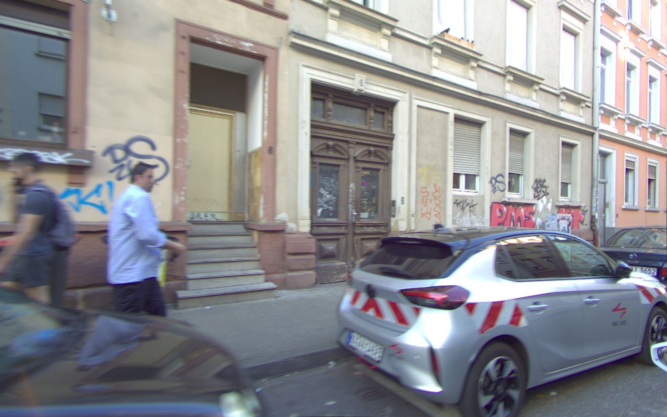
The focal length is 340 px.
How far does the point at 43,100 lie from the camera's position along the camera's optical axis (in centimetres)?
815

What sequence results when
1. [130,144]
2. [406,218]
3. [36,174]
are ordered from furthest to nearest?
[406,218], [130,144], [36,174]

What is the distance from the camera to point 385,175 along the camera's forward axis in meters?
7.40

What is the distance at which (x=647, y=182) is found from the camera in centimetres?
1494

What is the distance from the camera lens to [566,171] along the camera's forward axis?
11345mm

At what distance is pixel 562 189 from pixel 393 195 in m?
7.68

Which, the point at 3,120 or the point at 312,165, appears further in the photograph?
the point at 3,120

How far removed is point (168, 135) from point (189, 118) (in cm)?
120

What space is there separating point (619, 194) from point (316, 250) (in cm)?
1305

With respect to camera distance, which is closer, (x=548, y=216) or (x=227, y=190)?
(x=227, y=190)

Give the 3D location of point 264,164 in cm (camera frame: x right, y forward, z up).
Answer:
(-120, 573, 75)

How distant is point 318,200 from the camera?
6.56 metres

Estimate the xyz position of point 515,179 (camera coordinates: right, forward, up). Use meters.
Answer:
(5.27, 10.05, 0.89)

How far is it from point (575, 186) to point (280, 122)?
1033cm

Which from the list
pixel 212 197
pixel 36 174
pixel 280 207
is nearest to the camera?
pixel 36 174

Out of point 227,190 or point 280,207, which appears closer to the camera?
point 280,207

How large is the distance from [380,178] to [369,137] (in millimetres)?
866

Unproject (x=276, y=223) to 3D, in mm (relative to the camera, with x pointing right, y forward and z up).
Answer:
(-1001, 5722, -207)

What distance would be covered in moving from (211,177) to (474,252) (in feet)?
16.4

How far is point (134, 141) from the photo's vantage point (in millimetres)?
4790

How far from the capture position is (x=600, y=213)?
1258cm

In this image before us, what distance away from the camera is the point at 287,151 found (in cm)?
592

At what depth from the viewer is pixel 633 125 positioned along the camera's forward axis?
13.6 meters
